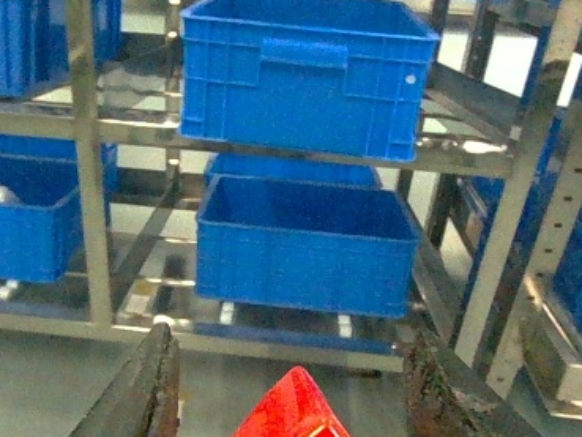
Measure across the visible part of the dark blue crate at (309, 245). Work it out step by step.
True size ≈ 40.6 cm
Edges: (197, 234), (414, 256)
Size in pixels = sqrt((414 - 197)^2 + (256 - 234)^2) = 218 px
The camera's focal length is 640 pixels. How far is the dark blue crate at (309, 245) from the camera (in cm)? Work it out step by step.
Depth = focal length * true size / size in pixels = 640 * 40.6 / 218 = 119.2 cm
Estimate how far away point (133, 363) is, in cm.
8.3
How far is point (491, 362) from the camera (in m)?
1.165
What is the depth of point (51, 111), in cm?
99.4
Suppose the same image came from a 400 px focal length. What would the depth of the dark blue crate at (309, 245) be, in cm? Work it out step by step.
Depth = focal length * true size / size in pixels = 400 * 40.6 / 218 = 74.5 cm
